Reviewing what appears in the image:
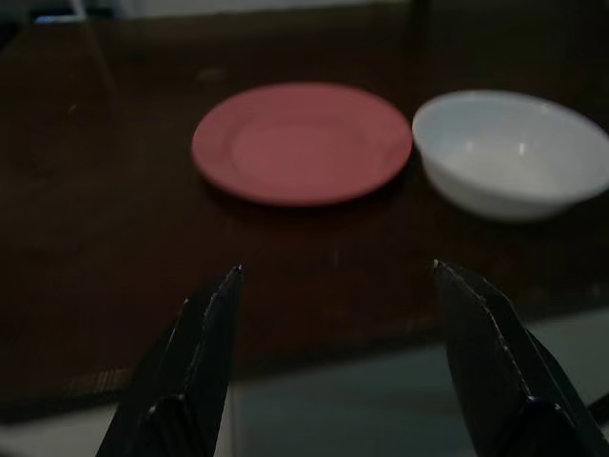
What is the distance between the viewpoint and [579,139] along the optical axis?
0.315 metres

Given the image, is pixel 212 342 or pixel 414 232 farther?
pixel 414 232

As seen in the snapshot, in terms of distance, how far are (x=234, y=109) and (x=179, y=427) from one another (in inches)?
13.93

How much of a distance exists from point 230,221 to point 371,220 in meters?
0.107

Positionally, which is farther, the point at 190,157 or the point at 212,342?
the point at 190,157

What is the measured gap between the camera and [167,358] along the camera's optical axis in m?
0.071

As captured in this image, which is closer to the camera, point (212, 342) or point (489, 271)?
point (212, 342)

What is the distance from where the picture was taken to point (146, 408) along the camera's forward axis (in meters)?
0.062

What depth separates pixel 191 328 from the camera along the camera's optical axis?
0.077 m

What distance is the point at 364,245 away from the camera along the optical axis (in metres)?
0.279

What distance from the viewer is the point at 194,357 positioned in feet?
0.233

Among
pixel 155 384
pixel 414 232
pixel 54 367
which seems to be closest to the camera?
pixel 155 384

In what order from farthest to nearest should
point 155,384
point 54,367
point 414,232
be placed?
point 414,232 > point 54,367 > point 155,384

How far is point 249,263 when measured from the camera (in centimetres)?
27.0

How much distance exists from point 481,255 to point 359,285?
0.299 ft

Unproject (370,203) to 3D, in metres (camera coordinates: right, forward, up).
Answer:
(0.047, 0.307, 0.017)

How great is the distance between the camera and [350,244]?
11.01 inches

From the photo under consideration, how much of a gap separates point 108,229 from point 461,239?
265 mm

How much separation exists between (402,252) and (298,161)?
0.420 feet

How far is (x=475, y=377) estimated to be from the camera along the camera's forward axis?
82 millimetres

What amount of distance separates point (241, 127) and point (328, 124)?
0.085 m

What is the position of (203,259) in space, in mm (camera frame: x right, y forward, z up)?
(-76, 274, -24)

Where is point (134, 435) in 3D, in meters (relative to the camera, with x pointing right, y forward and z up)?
(-0.027, 0.058, -0.032)
